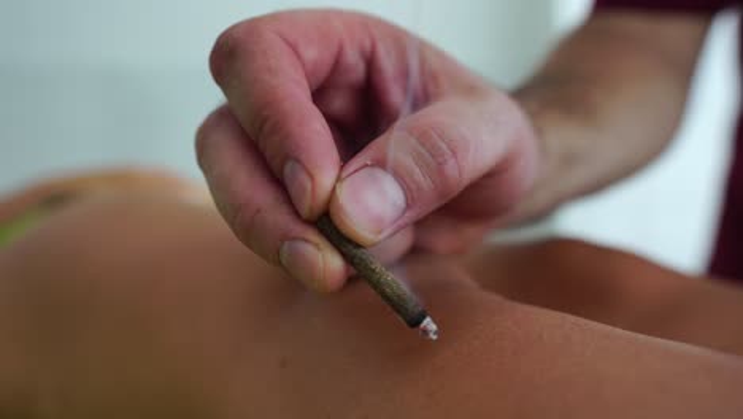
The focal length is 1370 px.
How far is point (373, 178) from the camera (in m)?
0.364
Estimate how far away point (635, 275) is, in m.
0.459
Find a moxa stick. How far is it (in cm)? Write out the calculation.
Pixel: (380, 280)
Edge pixels: (319, 218), (437, 337)
Span in the image = √((437 - 319)² + (337 - 218)²) = 168 px
Actual span ≈ 4.3 cm
Depth = focal length × actual span / span in the image = 1370 × 4.3 / 168 = 35.1 cm
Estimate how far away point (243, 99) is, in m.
0.382
